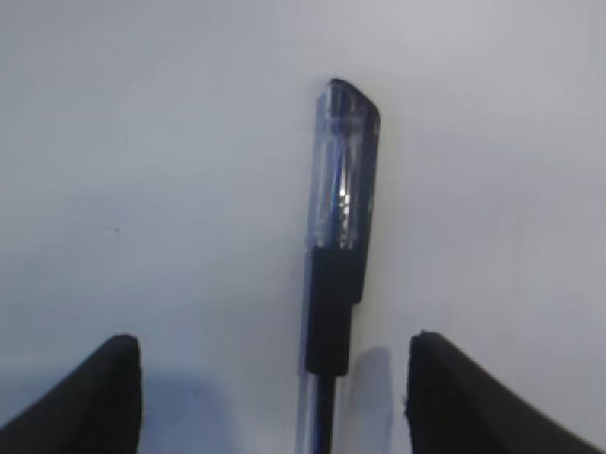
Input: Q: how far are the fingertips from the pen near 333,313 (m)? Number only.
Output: 0.022
